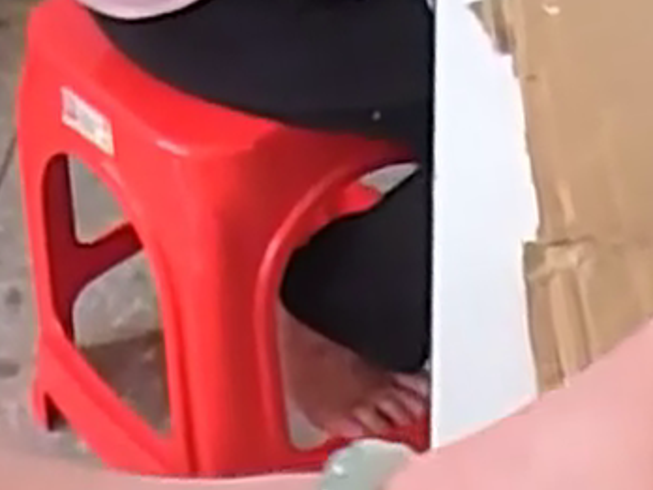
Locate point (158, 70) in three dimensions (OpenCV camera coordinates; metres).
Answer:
(-0.124, -0.129, 1.063)

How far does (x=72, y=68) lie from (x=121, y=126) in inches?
3.11

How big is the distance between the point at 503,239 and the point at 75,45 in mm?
700

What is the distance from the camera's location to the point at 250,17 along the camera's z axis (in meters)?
0.99

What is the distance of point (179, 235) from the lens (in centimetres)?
112.9

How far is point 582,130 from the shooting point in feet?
1.54

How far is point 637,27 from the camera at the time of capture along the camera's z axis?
49.8 centimetres

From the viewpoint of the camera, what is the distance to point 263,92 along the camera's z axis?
1.03 meters

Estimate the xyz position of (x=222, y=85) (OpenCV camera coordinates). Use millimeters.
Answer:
(-75, -115, 1039)

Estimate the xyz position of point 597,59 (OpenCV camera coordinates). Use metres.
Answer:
(0.092, -0.063, 0.489)

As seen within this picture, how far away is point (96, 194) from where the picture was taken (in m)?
1.53

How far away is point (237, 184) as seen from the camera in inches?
42.16

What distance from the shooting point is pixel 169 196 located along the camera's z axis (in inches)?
43.35

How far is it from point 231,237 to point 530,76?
649mm

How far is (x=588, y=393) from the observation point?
0.801ft
